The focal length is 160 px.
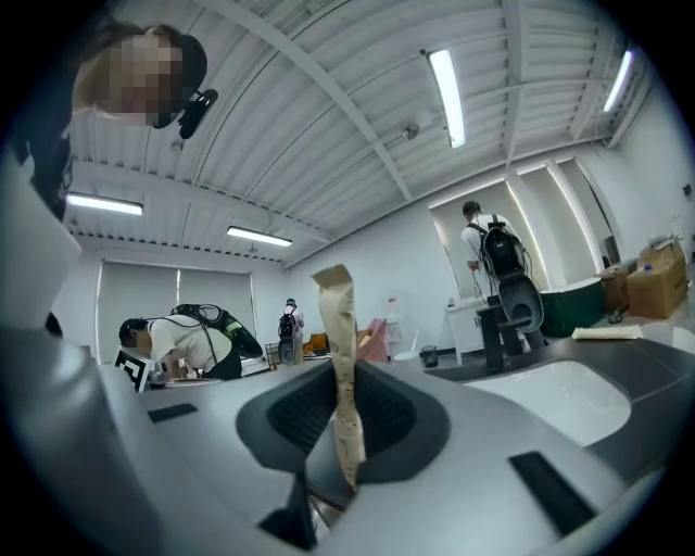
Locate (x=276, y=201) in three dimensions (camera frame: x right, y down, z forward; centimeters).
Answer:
(-115.9, -121.2, 234.4)

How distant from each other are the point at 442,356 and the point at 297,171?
11.853ft

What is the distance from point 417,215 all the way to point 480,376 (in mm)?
3048

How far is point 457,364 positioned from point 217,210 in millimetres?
4102

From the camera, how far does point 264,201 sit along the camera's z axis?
226.9 cm

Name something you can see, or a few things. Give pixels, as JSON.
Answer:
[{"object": "tan paper packet", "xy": [340, 358]}]

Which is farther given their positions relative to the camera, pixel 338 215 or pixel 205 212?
pixel 338 215

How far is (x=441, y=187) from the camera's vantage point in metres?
2.44

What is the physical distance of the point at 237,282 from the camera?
141.79 inches

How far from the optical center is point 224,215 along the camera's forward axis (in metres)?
2.22

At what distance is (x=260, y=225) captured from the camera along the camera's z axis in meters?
2.81

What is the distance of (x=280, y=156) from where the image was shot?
5.340 ft

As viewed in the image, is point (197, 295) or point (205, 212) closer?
point (205, 212)

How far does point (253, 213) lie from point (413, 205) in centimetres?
284.4

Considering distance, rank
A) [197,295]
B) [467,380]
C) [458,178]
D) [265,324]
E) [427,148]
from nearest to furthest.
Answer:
1. [467,380]
2. [427,148]
3. [458,178]
4. [197,295]
5. [265,324]

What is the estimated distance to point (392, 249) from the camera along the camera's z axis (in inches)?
122.58

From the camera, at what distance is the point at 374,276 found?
10.811ft

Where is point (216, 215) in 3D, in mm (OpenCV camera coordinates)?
(-2208, -1034, 2195)
